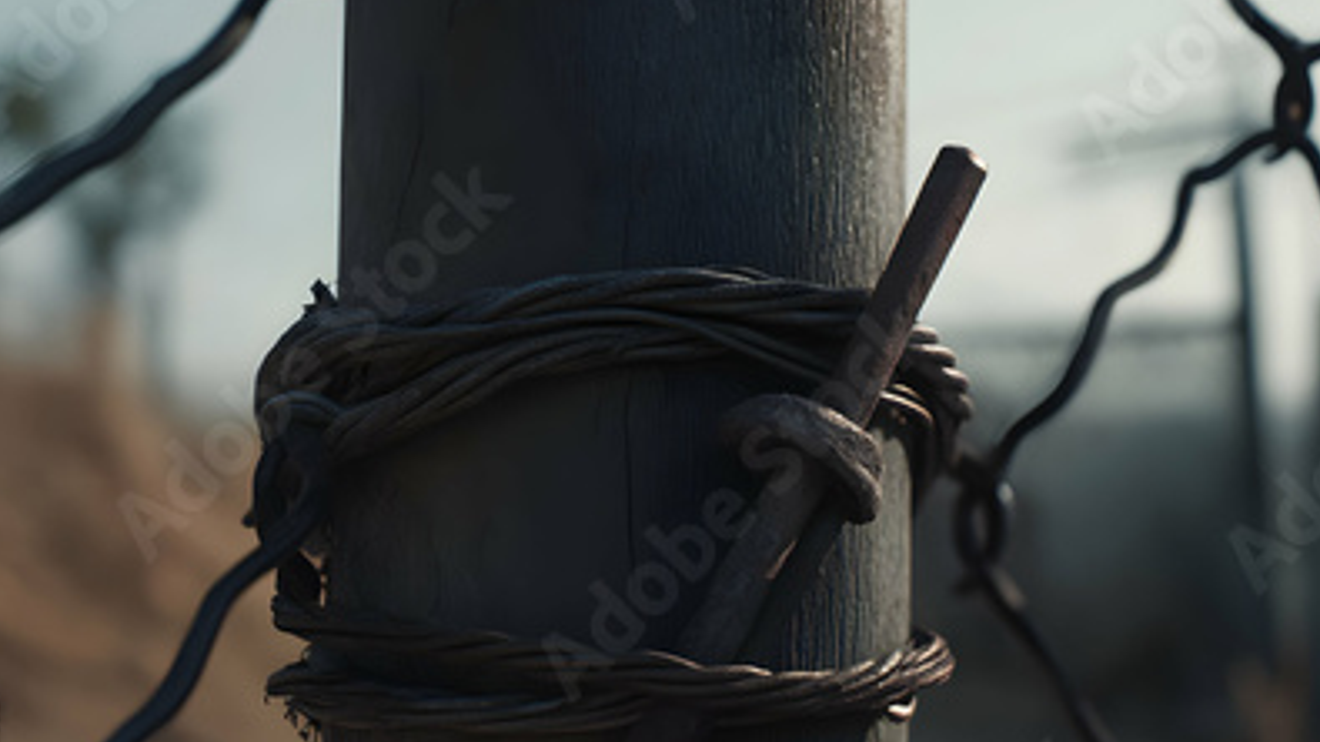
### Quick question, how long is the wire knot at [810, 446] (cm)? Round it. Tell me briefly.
3 cm.

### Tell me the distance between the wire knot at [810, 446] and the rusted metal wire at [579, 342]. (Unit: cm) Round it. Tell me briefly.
My estimate is 4 cm.

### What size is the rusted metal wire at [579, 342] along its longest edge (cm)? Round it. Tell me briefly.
Looks like 11 cm.

